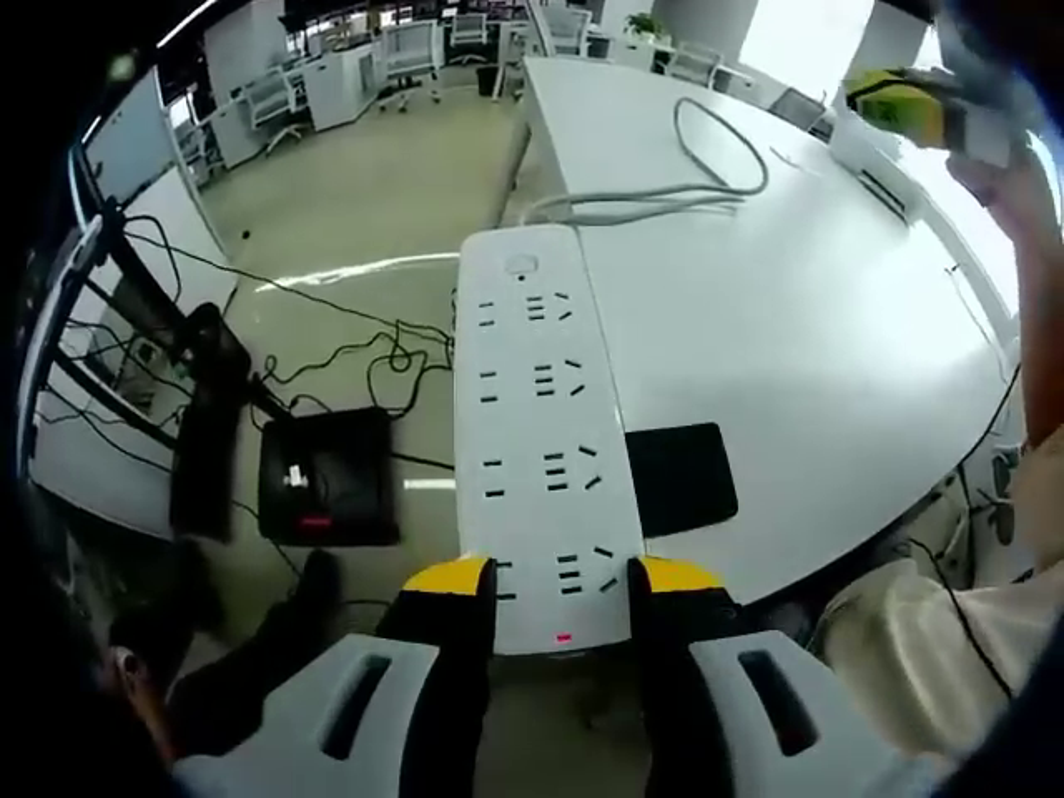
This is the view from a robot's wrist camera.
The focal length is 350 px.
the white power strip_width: 72 mm
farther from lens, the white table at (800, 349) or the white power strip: the white table
